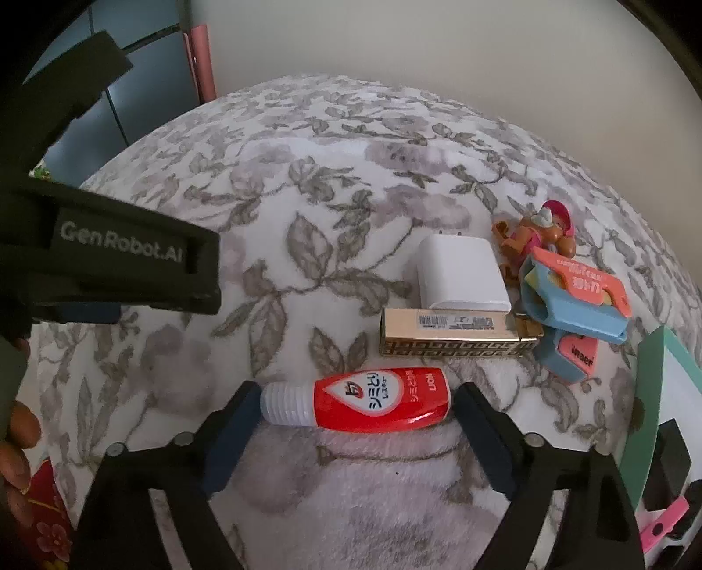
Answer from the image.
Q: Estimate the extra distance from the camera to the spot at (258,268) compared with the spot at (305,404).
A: about 5.4cm
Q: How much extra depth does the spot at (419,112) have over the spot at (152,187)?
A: about 7.7cm
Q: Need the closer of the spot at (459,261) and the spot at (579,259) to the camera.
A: the spot at (459,261)
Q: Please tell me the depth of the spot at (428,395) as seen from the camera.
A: about 9.6cm
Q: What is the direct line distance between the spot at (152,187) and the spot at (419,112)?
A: about 36.2cm
